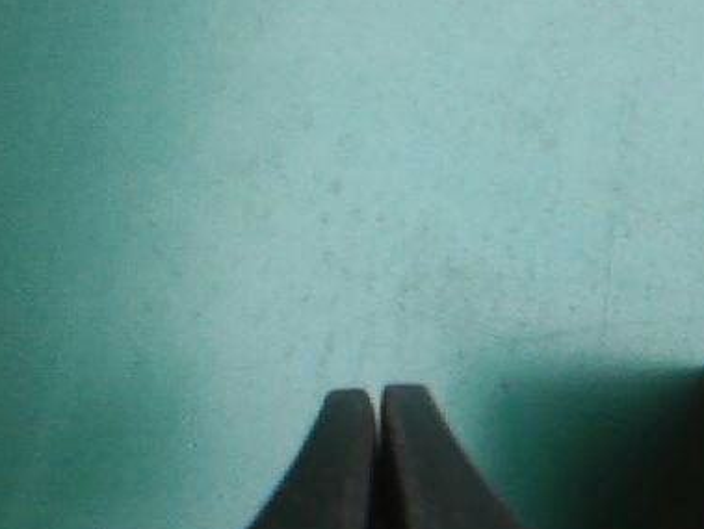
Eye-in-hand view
How far off is point (23,147) from whoever took this picture in mm?
Answer:
244 millimetres
Camera-to-point (337,335) range in mm?
Answer:
265 millimetres
Guess how far point (561,283) is from the lens. Measure in mm.
Answer:
289 millimetres
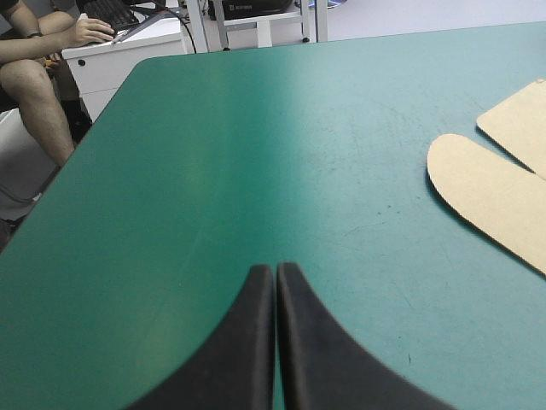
How far off is point (174,335) from whoever took this picture in mm?
Answer:
300 millimetres
Camera-to-point (338,354) range in mm?
Answer:
73 millimetres
Guess how far point (446,38) is from the lens. Measure in mm.
Answer:
677 millimetres
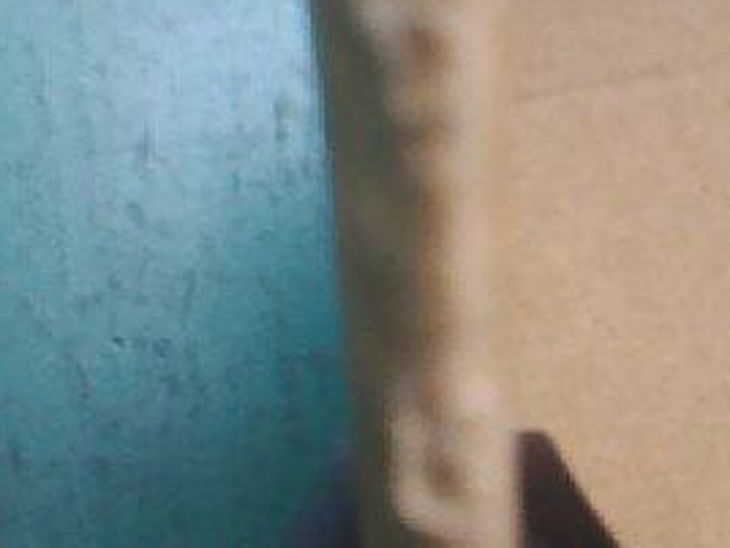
How far off is point (211,355) from whoever took this picture in mm?
Answer:
301 millimetres
Camera-to-point (287,61) range in mm?
Answer:
313 millimetres
Guess how far point (200,312) is from the lens. Measure in mm.
Answer:
303 millimetres
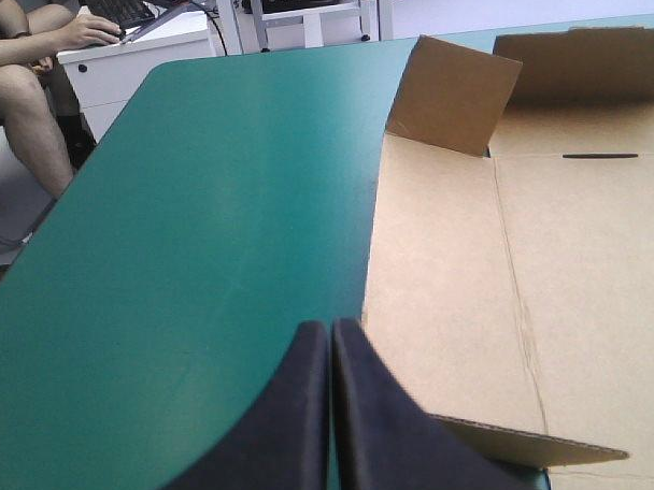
How far off is point (438,54) from whoever took this picture in mm?
Answer:
423 millimetres
Camera-to-point (148,9) range in mm?
Answer:
1565 millimetres
Guess how far point (104,116) is from the lens. Measure in mm.
Answer:
1410 millimetres
